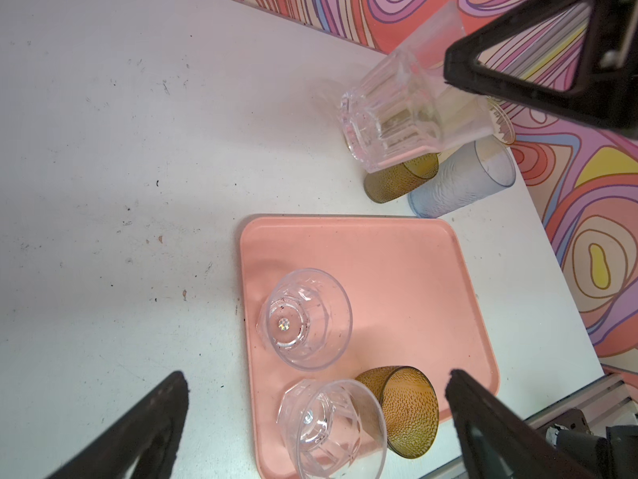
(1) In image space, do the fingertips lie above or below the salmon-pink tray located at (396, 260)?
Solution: Below
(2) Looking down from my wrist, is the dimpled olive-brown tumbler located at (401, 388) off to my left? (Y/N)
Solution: N
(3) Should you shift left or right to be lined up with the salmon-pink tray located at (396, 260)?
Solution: Right
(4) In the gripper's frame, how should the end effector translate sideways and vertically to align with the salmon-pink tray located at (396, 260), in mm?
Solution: 124 millimetres right, 132 millimetres down
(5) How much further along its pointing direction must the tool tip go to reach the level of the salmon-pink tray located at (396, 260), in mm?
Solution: Approx. 292 millimetres
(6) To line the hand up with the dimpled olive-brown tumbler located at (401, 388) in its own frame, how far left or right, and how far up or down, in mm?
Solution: 84 millimetres right, 157 millimetres down
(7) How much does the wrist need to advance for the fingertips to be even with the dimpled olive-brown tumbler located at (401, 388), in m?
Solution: Approx. 0.110 metres
